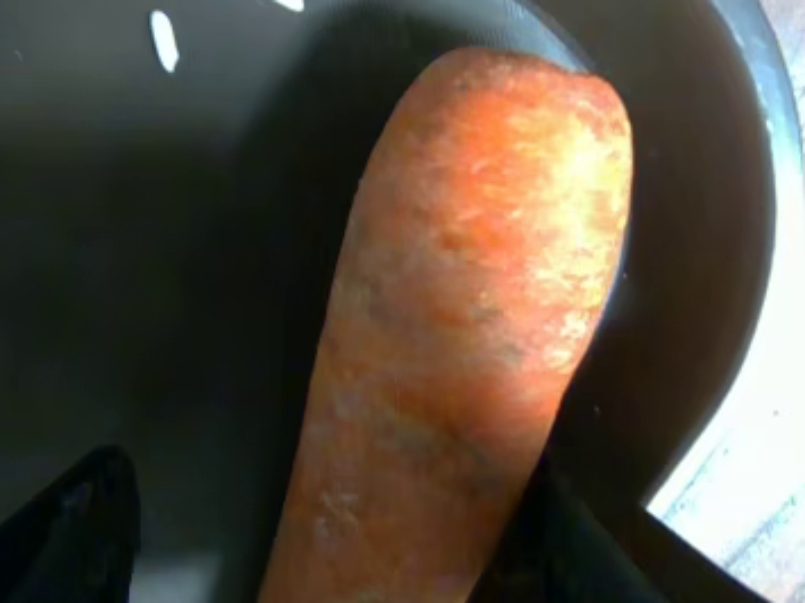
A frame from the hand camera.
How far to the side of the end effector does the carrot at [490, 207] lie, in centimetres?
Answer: right 1.7 centimetres
